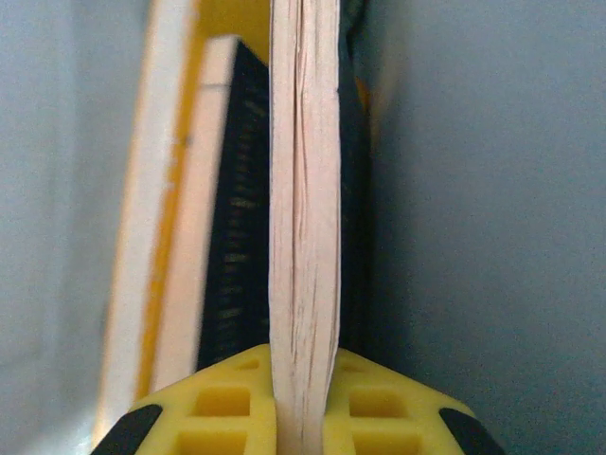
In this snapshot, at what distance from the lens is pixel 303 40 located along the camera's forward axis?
0.065 m

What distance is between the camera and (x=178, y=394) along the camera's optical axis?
0.068 meters

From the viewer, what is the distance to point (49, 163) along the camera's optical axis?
12.5 centimetres

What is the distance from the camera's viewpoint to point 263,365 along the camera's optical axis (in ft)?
0.260

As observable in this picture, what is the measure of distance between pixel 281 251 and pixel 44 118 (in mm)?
108

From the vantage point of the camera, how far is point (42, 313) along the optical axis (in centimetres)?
12.2

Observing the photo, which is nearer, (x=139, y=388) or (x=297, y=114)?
(x=297, y=114)

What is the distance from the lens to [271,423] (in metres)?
0.061

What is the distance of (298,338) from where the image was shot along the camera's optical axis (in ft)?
0.214

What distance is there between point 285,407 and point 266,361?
0.059 feet

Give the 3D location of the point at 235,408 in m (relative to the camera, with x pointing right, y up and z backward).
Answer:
(-0.012, -0.033, -0.070)

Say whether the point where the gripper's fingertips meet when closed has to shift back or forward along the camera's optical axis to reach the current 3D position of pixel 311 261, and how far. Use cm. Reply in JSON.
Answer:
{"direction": "back", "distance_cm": 2.8}

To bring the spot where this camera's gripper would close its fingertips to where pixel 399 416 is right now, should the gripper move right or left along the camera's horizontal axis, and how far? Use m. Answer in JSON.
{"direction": "right", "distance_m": 0.018}

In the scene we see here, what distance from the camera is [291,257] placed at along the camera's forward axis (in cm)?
6.5

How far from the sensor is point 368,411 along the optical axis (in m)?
0.071

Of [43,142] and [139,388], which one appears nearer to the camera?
[139,388]

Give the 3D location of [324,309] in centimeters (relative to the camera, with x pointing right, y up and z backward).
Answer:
(0.5, -1.4, -6.5)

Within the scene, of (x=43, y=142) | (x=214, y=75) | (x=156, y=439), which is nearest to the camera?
(x=156, y=439)

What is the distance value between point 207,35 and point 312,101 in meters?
0.057

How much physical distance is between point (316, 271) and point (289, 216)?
1.1cm

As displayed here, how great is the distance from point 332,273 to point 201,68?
0.072 metres

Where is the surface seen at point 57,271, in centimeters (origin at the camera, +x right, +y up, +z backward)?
(-8.2, -1.4, -12.6)

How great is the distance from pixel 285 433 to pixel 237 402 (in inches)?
0.45

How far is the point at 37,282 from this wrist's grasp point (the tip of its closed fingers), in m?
0.092

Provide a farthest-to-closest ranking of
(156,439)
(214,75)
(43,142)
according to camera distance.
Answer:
(43,142)
(214,75)
(156,439)

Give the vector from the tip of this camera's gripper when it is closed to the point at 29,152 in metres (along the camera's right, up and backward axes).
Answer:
(-0.088, 0.060, -0.026)

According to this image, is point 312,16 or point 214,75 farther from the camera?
point 214,75
